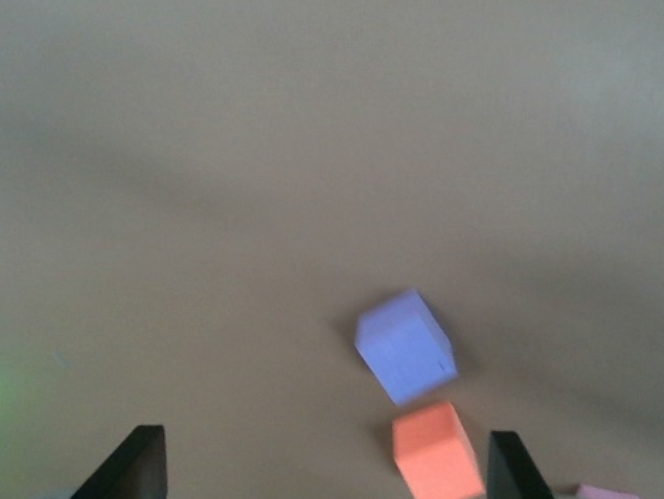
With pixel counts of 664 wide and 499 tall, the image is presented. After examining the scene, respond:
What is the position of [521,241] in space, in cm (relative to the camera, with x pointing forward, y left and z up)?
(46.3, -16.3, 0.7)

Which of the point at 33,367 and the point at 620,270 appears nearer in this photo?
the point at 620,270

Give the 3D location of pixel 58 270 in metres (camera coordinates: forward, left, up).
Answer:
(0.516, 0.250, -0.019)

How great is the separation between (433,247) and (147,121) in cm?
26.4

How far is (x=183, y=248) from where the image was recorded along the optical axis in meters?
0.497

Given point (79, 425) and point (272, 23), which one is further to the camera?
point (79, 425)

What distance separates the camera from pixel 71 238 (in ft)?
1.657

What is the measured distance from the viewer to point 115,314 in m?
0.524

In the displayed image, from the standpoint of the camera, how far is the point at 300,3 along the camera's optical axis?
42.5cm

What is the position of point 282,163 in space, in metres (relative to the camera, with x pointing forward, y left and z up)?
(0.464, 0.041, 0.072)

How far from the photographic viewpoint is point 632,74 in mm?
414

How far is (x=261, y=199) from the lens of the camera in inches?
18.73

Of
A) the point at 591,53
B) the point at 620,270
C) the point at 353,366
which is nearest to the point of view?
the point at 591,53

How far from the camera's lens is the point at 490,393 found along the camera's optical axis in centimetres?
51.0

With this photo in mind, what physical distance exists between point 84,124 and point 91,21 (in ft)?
0.268

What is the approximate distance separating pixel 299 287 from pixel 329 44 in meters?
0.207

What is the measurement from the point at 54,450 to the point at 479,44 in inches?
22.25

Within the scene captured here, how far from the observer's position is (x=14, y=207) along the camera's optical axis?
501 mm

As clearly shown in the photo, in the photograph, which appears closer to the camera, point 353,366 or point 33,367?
point 353,366

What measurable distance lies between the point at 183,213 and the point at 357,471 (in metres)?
0.305

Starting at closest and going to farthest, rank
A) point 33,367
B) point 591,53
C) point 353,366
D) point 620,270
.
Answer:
1. point 591,53
2. point 620,270
3. point 353,366
4. point 33,367

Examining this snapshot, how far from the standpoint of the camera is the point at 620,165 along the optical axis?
43.5cm

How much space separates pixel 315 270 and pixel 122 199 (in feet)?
0.587
